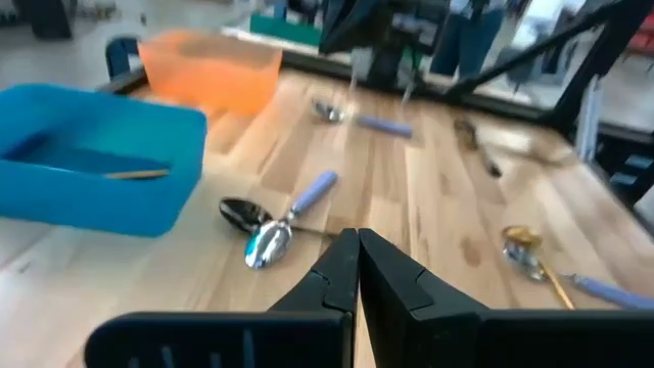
Prompt: Distance from the jaw tips to the lavender handle located at [401, 129] along the approach axis? Tell me briefly.
Response: Roughly 42.6 cm.

Prompt: Does the ray from the fingers go within 5 cm of the lavender handle located at [401, 129]? Yes or no?
Response: No.

